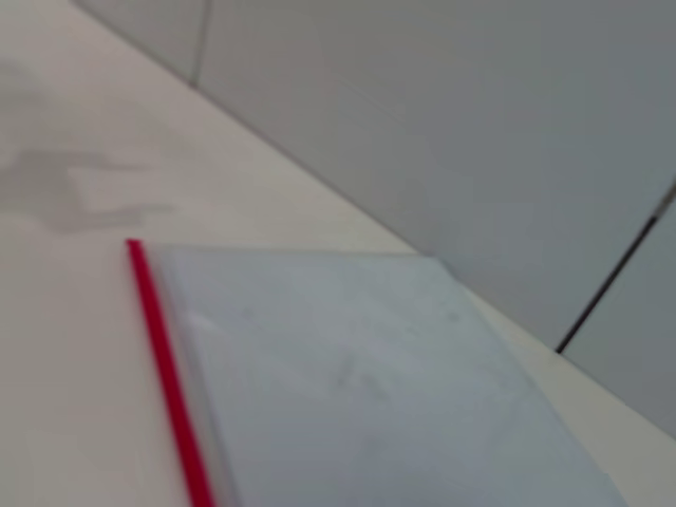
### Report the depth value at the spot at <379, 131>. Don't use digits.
four hundred eighty-three millimetres

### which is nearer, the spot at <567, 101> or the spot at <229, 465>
the spot at <229, 465>

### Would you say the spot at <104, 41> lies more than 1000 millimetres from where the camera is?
nope

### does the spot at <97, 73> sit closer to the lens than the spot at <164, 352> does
nope

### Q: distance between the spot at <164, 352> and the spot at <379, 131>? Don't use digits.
two hundred forty-five millimetres

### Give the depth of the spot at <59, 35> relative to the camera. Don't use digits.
five hundred seventy-one millimetres

